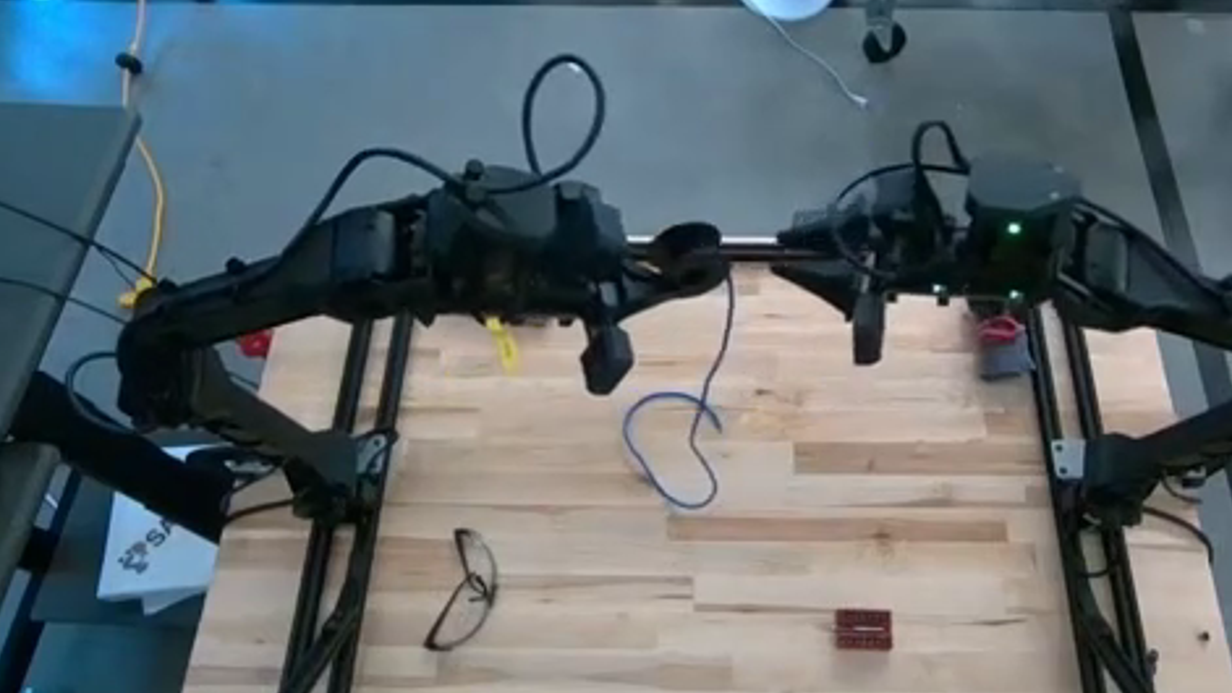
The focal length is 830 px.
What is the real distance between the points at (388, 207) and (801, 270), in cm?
31.9
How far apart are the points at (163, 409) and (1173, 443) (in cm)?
92.4
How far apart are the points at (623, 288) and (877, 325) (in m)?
0.202
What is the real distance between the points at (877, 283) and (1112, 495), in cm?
44.3
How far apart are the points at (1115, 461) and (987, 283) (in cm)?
37.8
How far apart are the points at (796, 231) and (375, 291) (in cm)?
33.7
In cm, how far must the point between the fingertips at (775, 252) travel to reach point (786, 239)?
1.6
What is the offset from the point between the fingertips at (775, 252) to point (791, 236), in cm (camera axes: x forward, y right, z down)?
0.1, 1.3, -1.3
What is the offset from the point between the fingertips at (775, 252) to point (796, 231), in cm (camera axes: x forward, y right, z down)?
-0.3, 1.7, -1.7
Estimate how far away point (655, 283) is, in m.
0.721
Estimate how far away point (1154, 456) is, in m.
0.853
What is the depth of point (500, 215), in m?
0.551
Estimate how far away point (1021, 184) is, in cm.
57.2
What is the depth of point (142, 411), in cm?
67.2
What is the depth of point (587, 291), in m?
0.646
